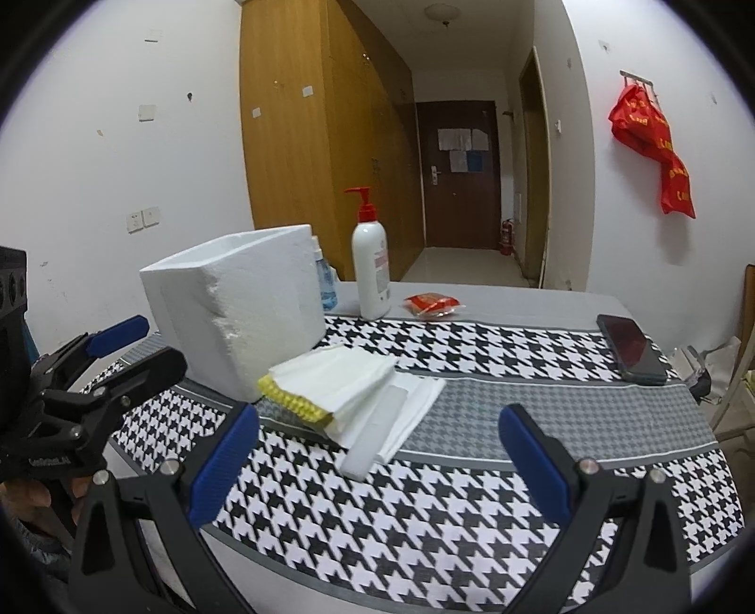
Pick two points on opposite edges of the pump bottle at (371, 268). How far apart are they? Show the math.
Physical span ≈ 19.8 cm
Edge pixels: (363, 186), (377, 318)
Apparent span = sqrt((377 - 363)^2 + (318 - 186)^2) = 133 px
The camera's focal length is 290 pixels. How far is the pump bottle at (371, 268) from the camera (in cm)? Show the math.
Distance = focal length * physical span / apparent span = 290 * 19.8 / 133 = 43.2 cm
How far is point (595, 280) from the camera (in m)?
1.052
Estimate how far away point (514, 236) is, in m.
3.189
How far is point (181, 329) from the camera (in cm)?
27.4
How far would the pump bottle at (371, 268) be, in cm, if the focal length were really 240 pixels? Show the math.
Distance = focal length * physical span / apparent span = 240 * 19.8 / 133 = 35.7 cm
